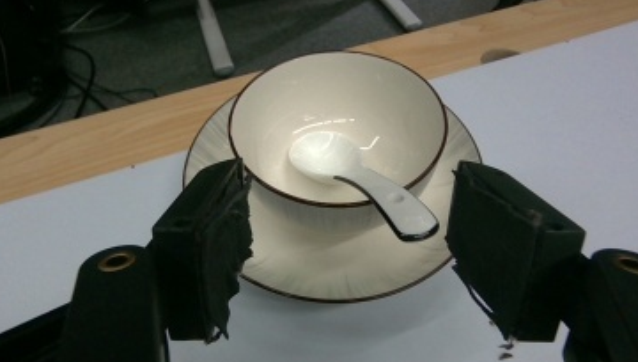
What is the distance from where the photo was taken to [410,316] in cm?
20.9

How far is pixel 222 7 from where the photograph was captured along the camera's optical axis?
1657 millimetres

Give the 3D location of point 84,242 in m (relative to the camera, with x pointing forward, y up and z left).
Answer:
(0.240, -0.039, 0.149)

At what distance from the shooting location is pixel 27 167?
305mm

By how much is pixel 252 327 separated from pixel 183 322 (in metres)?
0.142

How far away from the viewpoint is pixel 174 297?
7.3cm

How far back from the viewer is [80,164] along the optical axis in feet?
1.006

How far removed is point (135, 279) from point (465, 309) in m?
0.192

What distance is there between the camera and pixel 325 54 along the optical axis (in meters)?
0.234

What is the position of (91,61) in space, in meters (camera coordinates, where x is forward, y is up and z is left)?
(1.446, 0.458, 0.872)

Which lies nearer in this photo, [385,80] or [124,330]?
[124,330]

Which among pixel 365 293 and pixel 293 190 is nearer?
pixel 365 293

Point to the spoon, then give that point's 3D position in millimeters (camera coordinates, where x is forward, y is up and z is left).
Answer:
(364,183), at (175, -1, -20)

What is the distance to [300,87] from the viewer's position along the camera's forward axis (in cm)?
23.7

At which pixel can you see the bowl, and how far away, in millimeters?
(337, 123), 249 millimeters

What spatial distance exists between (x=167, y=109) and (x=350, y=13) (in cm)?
143.4

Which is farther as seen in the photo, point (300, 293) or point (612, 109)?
point (612, 109)

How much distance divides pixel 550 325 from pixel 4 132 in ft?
4.984

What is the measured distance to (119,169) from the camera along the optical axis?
27.6cm
